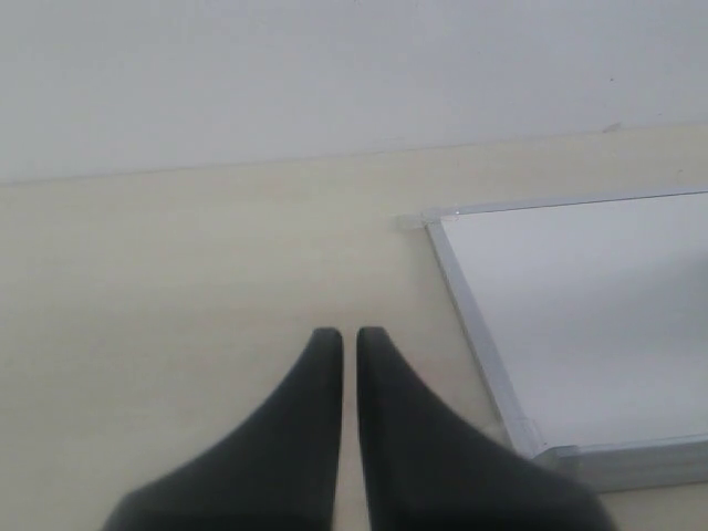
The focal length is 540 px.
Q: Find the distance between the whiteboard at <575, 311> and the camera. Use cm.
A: Roughly 40.0 centimetres.
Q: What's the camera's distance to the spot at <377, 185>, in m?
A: Roughly 0.604 metres.
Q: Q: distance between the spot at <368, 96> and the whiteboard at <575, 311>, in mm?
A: Roughly 364 millimetres.
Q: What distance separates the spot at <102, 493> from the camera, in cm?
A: Roughly 30.7 centimetres.
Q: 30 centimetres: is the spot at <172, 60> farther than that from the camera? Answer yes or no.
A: Yes.
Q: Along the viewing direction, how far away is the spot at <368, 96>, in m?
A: Roughly 0.650 metres.
